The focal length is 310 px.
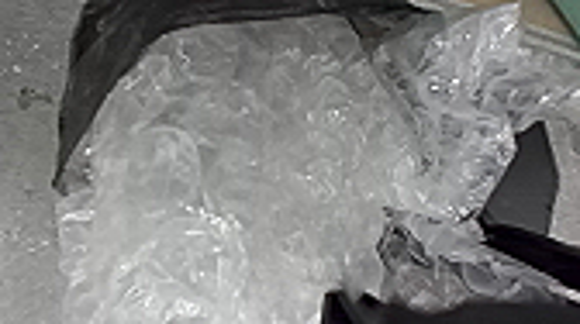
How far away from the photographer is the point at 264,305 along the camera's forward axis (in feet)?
0.407

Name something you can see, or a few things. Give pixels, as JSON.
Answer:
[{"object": "trash bag", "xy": [250, 163]}]

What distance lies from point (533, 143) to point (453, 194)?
1.860ft

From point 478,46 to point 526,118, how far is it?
4.7 cm

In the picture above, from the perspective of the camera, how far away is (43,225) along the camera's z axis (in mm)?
466

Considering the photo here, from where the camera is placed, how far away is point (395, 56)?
183 millimetres

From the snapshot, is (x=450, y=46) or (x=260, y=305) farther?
(x=450, y=46)

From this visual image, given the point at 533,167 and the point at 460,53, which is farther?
the point at 533,167

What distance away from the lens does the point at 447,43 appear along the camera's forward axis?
0.563 ft

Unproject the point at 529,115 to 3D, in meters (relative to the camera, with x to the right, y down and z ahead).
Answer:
(0.128, -0.025, 0.167)

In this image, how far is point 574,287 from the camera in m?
0.156

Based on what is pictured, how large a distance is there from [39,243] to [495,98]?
1.906 ft

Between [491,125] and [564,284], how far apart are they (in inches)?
3.44

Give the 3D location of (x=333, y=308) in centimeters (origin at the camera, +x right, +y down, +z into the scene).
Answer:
(1.6, 5.4, 11.5)

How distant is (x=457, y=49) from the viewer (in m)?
0.171

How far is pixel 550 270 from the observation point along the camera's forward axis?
0.544ft

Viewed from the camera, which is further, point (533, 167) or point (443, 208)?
point (533, 167)

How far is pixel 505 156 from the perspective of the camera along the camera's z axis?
0.174 m
